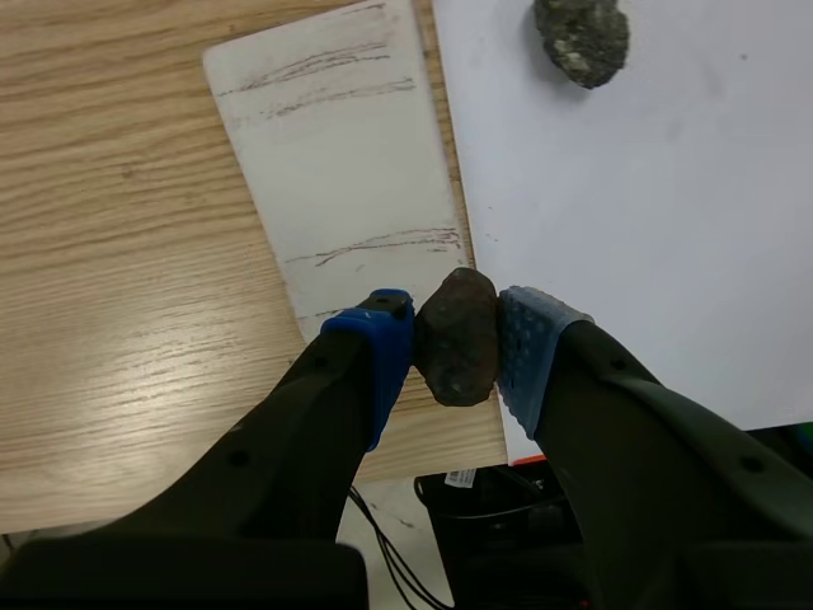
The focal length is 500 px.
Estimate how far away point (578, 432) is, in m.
0.102
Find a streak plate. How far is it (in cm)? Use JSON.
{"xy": [344, 167], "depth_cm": 15.4}
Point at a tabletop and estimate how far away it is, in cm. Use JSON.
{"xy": [116, 254], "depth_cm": 18.2}
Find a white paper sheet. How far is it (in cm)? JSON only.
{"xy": [661, 191], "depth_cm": 16.7}
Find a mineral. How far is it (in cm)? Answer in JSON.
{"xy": [457, 341], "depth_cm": 12.8}
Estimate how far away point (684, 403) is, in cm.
8.4
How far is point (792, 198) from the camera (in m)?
0.168
